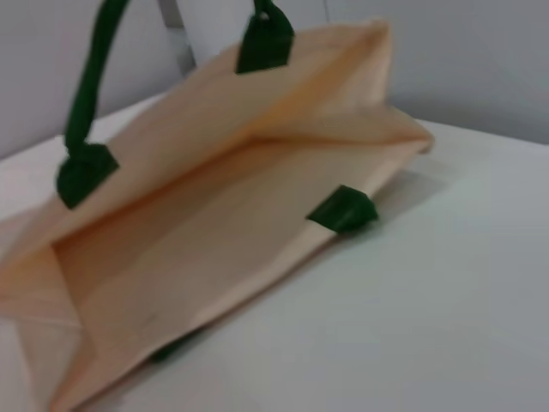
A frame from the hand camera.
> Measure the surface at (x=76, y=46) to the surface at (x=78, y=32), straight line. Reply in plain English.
Around 0.022 m.
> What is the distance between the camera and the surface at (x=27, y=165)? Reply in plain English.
Depth: 0.716 m.
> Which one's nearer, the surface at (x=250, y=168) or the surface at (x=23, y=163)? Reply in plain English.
Should be the surface at (x=250, y=168).
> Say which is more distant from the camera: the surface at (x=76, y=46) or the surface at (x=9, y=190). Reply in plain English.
I'd go with the surface at (x=76, y=46).
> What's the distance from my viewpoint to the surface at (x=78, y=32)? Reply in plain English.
Its depth is about 0.802 m.
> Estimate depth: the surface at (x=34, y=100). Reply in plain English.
Close to 0.783 m.
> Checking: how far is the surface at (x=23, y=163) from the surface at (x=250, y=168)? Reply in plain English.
0.403 m or so.
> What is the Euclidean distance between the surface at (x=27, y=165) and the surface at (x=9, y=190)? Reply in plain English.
Estimated: 0.080 m.
